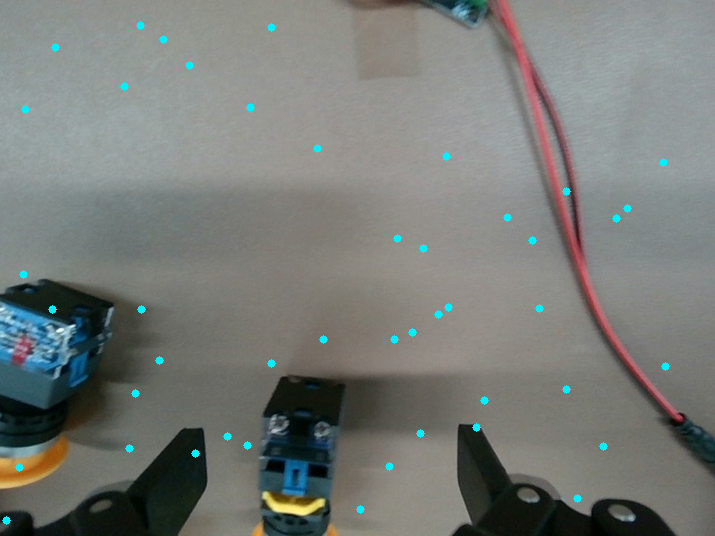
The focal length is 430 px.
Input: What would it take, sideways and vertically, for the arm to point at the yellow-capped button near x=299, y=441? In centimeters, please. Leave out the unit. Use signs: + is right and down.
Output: (-1.3, 0.2)
